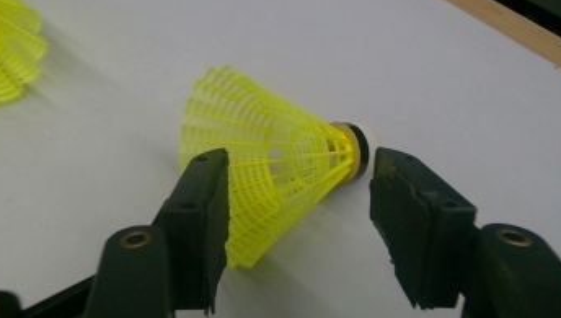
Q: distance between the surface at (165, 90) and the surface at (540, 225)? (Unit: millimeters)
approx 194 mm
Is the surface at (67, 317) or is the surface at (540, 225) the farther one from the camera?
the surface at (540, 225)
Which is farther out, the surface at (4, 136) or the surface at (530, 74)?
The surface at (530, 74) is further.
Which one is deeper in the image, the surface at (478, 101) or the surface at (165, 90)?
It would be the surface at (478, 101).
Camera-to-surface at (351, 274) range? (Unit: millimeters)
Somewhere near 140 mm.
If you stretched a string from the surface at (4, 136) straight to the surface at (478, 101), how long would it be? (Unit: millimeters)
approx 248 mm
